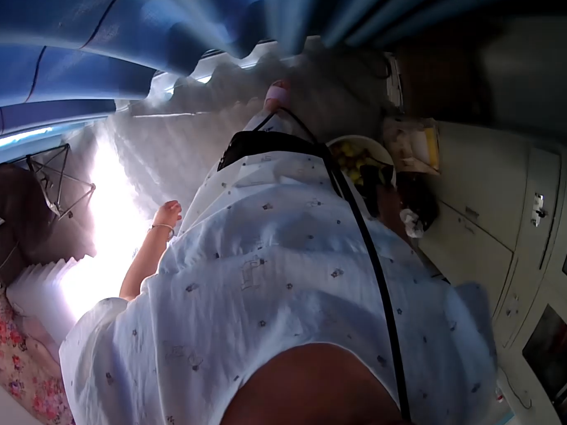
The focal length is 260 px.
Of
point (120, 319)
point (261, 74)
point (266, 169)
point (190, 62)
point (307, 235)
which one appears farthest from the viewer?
point (261, 74)

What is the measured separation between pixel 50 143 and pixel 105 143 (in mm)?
394

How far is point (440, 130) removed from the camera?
42.83 inches

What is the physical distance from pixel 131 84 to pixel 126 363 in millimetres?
1133

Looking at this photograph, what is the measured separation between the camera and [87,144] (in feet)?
4.084

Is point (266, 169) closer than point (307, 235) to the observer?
No

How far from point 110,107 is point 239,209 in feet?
4.169

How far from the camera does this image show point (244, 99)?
4.011ft

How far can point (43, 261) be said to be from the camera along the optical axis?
1.471 metres

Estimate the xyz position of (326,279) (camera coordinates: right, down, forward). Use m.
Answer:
(0.037, 0.058, 0.212)

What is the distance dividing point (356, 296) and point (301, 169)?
0.210 m

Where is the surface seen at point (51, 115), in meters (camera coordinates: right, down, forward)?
(-0.919, -0.409, 0.639)

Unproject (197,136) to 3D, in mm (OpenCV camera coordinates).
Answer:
(-463, -419, 1287)

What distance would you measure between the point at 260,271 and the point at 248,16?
858mm

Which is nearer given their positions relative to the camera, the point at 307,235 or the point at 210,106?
the point at 307,235

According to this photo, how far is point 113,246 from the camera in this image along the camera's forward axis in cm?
145.5

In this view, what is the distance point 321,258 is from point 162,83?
4.699ft

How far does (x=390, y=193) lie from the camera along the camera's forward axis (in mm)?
618

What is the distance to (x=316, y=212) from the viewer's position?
0.276 m

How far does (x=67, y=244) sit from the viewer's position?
145.7 centimetres

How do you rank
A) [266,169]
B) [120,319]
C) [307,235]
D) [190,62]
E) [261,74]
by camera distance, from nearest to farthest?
[120,319], [307,235], [266,169], [190,62], [261,74]

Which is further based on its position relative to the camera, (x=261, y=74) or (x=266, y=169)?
(x=261, y=74)

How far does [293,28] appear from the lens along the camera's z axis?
2.357 feet
